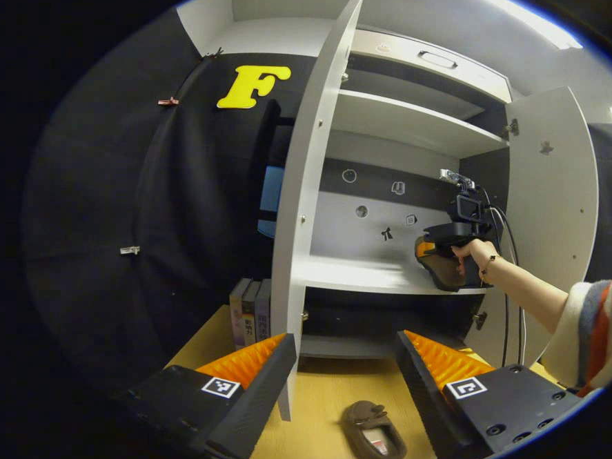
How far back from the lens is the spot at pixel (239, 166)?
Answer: Approximately 34.0 inches
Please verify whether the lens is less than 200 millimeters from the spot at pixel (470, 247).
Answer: No
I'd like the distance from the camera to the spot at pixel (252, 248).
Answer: Approximately 36.9 inches
